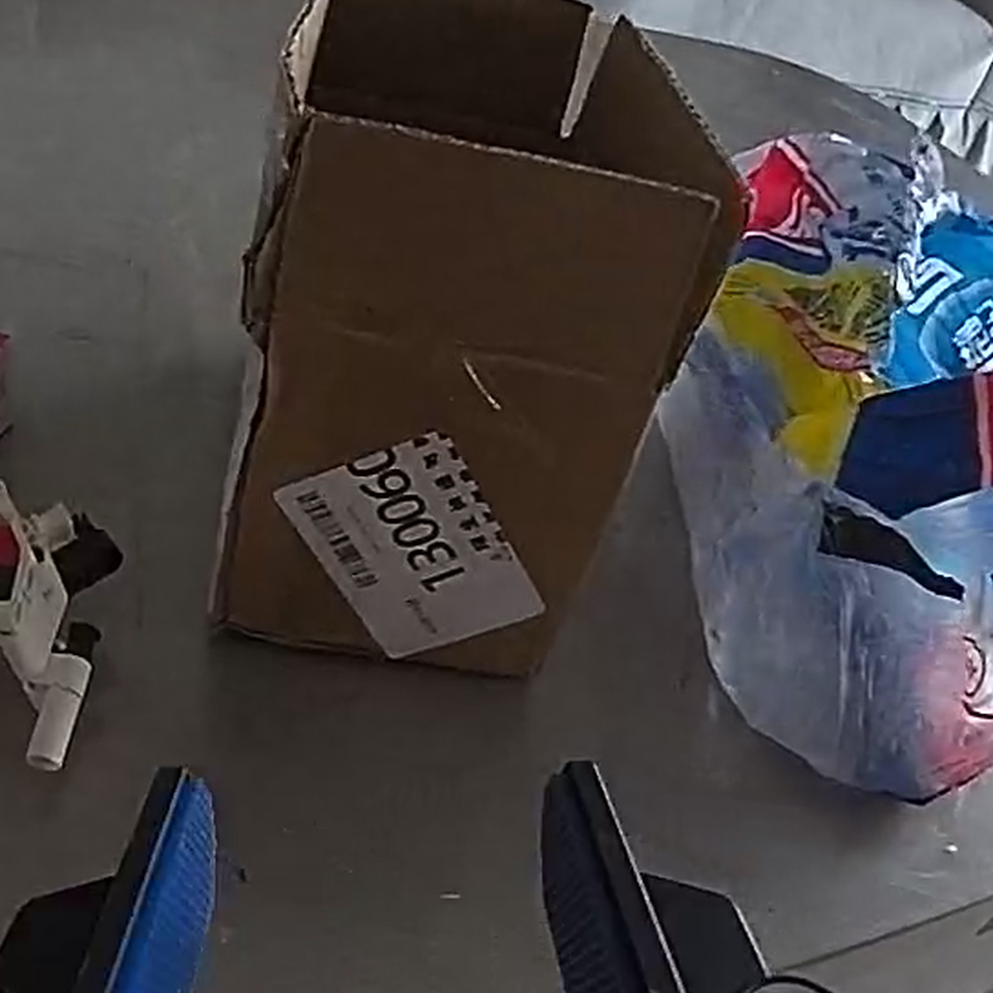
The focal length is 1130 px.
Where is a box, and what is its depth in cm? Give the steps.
Pixel: (475, 320)
Edge pixels: (243, 286), (679, 367)
Apparent span = √((679 - 243)² + (367 - 286)²) = 443 px
Physical span ≈ 7.9 cm
Depth = focal length × physical span / apparent span = 1130 × 7.9 / 443 = 20.2 cm
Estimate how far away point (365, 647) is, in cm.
24.8
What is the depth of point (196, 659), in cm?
25.1
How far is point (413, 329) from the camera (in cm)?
19.4
